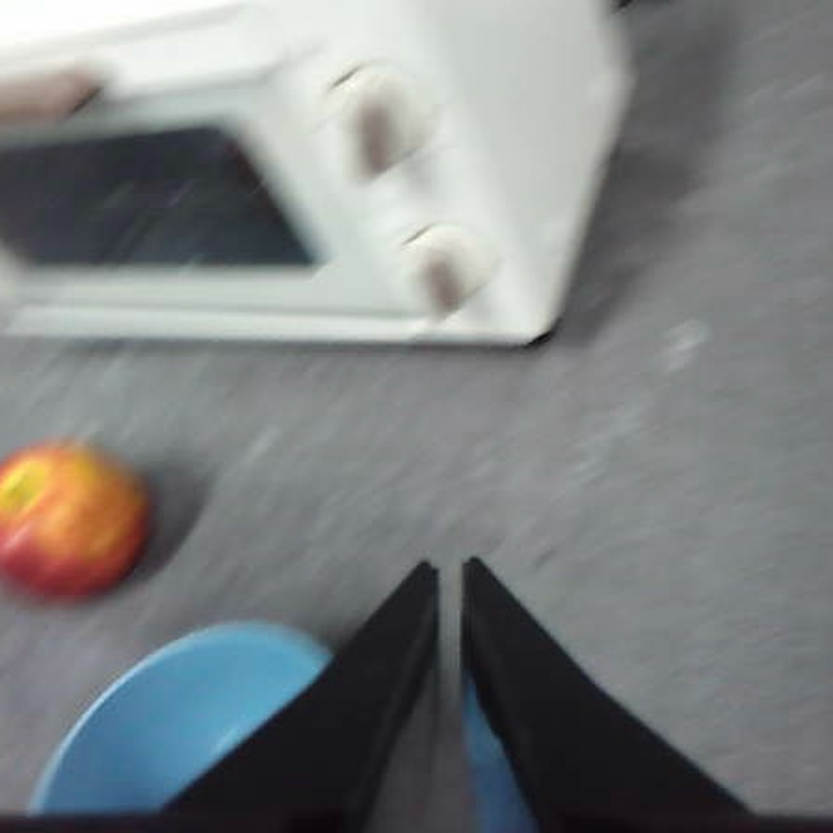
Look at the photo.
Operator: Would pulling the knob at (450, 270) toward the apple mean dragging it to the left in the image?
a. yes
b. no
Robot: a
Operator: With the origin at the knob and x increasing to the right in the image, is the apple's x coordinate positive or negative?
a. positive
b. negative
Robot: b
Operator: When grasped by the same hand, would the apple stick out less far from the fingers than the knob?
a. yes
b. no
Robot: b
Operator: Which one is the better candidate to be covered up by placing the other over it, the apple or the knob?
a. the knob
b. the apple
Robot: a
